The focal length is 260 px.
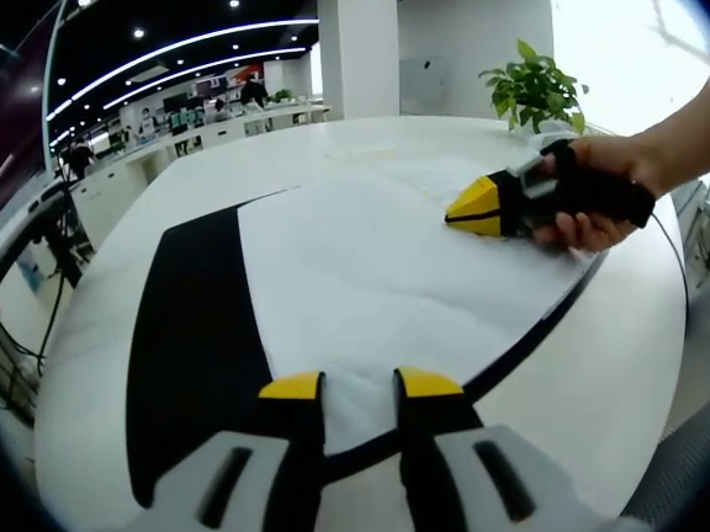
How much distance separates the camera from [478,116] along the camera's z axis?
2260mm

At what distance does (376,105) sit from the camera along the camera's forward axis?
254.3 centimetres

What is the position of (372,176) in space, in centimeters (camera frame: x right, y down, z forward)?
(2.4, -11.9, 33.1)

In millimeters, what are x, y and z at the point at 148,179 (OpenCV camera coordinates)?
(-2221, -896, 2008)

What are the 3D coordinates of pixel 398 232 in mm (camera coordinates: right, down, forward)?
(38, -30, 224)

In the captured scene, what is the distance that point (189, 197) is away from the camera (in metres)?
0.371

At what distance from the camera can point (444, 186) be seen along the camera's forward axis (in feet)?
0.971

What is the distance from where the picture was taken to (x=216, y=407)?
0.111 meters

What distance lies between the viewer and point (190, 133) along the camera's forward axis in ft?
6.136

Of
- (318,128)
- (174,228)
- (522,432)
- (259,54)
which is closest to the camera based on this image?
(522,432)

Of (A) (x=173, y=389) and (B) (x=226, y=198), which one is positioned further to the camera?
(B) (x=226, y=198)

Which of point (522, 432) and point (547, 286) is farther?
point (547, 286)

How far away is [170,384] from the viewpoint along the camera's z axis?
118 millimetres

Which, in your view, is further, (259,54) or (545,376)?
(259,54)

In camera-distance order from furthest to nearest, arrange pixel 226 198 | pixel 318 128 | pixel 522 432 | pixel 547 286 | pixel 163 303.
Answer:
pixel 318 128
pixel 226 198
pixel 163 303
pixel 547 286
pixel 522 432

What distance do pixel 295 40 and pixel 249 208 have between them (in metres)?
6.929

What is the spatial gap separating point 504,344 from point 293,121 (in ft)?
16.267

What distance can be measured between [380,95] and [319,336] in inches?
121.31

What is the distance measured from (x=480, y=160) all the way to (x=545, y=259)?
0.332 metres

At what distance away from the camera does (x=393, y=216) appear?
24.5cm

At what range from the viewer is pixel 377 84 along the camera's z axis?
239.1 cm

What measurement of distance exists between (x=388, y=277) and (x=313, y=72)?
694.0 centimetres

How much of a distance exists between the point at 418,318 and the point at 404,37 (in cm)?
411.4
